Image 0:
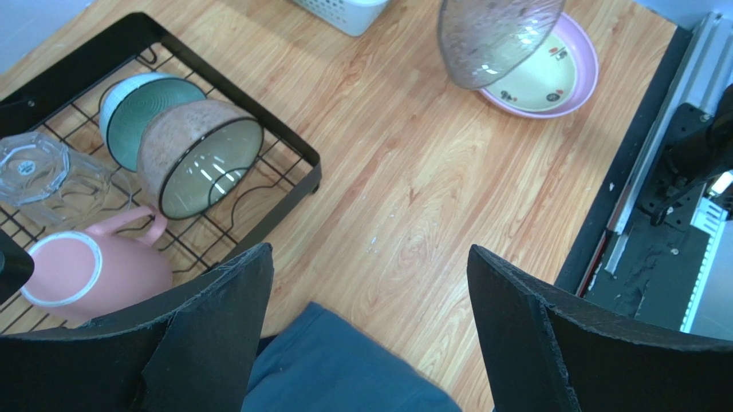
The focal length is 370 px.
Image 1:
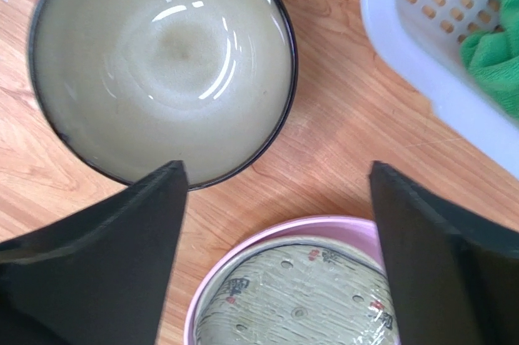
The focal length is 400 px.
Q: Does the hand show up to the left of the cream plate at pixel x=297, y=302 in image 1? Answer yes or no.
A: Yes
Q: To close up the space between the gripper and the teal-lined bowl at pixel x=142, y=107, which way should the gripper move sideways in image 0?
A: Left
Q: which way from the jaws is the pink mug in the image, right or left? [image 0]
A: Left
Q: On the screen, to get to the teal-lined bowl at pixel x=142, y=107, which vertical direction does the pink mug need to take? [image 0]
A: Up
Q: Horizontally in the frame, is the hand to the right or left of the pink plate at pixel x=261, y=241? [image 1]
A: Right
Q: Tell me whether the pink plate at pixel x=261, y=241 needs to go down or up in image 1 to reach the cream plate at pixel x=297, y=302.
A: Down
